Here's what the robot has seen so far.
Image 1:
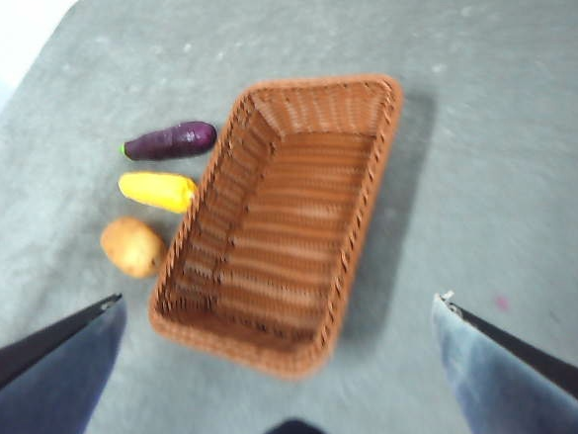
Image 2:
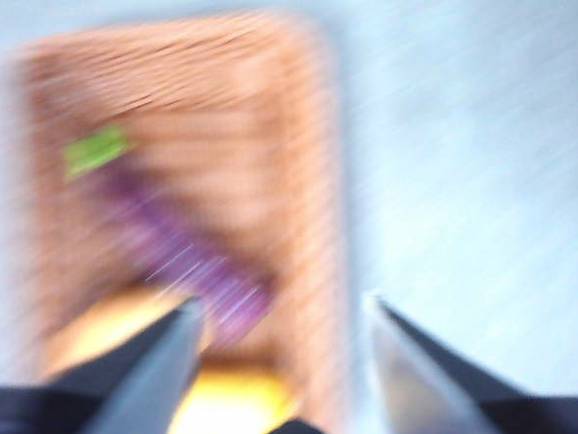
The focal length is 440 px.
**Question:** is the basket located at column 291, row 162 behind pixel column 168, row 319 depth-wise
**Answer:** yes

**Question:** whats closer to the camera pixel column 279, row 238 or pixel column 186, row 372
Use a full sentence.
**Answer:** Of pixel column 279, row 238 and pixel column 186, row 372, the lower depth value goes to pixel column 186, row 372.

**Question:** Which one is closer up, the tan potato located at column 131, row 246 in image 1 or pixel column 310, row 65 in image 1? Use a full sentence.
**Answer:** Of the tan potato located at column 131, row 246 in image 1 and pixel column 310, row 65 in image 1, the shallower in depth is the tan potato located at column 131, row 246 in image 1.

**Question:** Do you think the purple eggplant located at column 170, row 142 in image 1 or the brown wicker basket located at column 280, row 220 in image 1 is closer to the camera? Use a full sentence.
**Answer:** Between the purple eggplant located at column 170, row 142 in image 1 and the brown wicker basket located at column 280, row 220 in image 1, the one closer to the camera is the brown wicker basket.

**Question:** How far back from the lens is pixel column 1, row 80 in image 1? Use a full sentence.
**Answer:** The distance from the camera to pixel column 1, row 80 in image 1 comes out to 87.8 centimetres.

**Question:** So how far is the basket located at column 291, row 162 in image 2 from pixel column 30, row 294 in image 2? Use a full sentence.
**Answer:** Pixel column 30, row 294 in image 2 lies at a distance from the basket located at column 291, row 162 in image 2 of about 18.1 centimetres.

